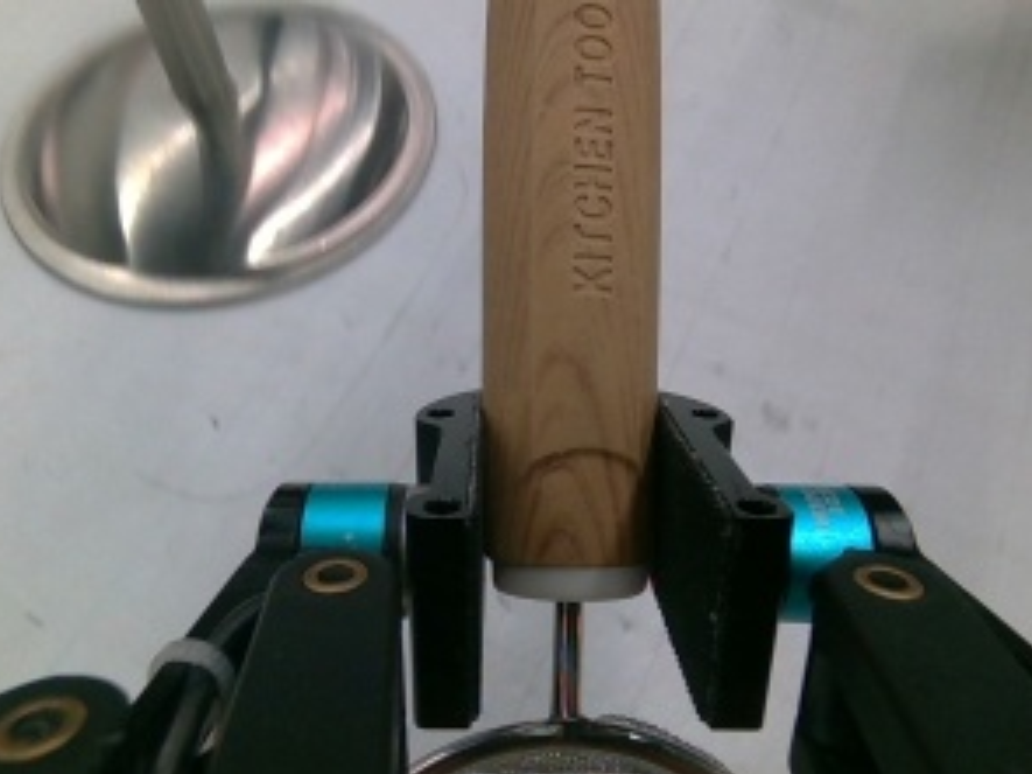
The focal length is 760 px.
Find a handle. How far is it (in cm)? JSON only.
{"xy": [571, 47], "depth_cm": 9.6}
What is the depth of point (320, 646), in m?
0.06
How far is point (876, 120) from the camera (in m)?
0.27
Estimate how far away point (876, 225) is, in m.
0.25
